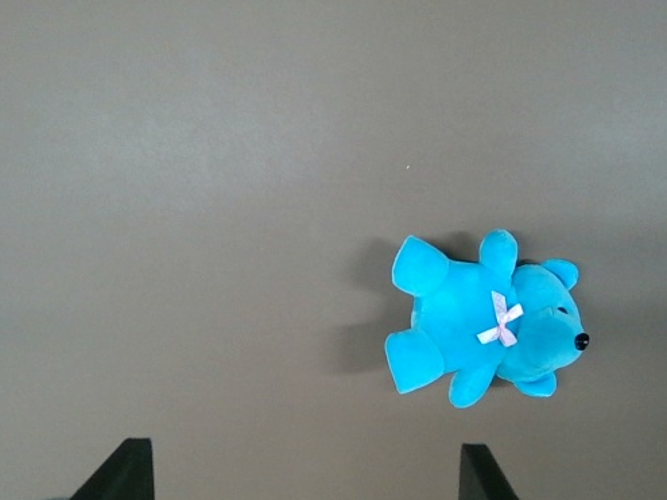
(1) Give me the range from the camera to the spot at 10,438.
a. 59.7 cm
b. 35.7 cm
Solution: a
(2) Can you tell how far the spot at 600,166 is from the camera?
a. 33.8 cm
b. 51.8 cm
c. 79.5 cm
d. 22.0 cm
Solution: b
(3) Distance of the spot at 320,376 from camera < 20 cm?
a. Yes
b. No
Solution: b
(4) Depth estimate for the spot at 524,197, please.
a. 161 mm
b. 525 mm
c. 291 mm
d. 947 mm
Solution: b
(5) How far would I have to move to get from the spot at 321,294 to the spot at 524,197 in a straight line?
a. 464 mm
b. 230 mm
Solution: b
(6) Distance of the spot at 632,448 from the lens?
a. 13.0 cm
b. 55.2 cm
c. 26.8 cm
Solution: b
